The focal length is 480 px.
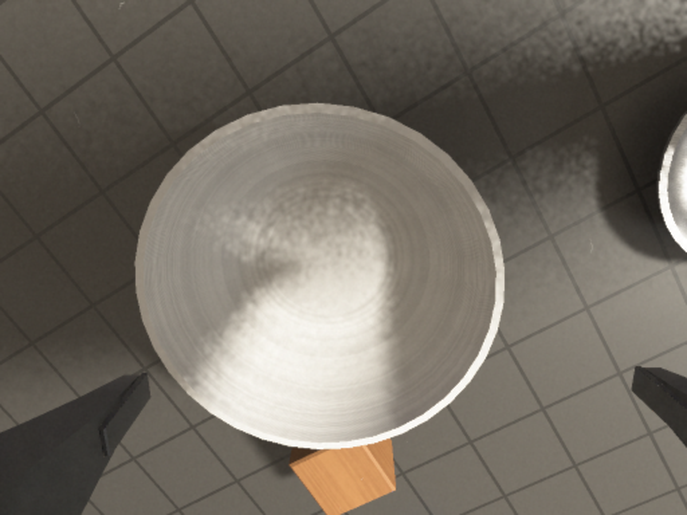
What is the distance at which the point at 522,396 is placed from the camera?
0.24m

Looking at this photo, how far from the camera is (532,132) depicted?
0.20 metres

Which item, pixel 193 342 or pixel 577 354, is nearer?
pixel 193 342

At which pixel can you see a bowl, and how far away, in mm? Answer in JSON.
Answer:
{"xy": [320, 275], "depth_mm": 221}

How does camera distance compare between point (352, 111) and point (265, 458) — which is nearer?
point (352, 111)

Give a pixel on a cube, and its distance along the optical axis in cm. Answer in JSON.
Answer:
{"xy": [345, 474], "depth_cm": 21.6}

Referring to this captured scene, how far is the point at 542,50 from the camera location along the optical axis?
0.632 ft

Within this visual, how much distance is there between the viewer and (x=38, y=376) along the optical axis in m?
0.25

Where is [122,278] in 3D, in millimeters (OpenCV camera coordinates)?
(-106, 10, 229)

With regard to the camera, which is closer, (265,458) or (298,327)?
(298,327)

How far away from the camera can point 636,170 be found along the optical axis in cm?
20.6

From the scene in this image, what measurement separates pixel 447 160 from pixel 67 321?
19.8 cm

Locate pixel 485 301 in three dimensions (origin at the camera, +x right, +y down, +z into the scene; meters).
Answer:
(0.053, 0.016, 0.181)

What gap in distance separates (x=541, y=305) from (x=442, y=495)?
120 millimetres

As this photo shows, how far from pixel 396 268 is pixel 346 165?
0.05 meters

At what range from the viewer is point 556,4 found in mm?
187

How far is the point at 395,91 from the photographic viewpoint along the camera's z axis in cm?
19.9

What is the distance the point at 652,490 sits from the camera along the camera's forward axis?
10.10 inches

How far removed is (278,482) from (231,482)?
0.086 ft
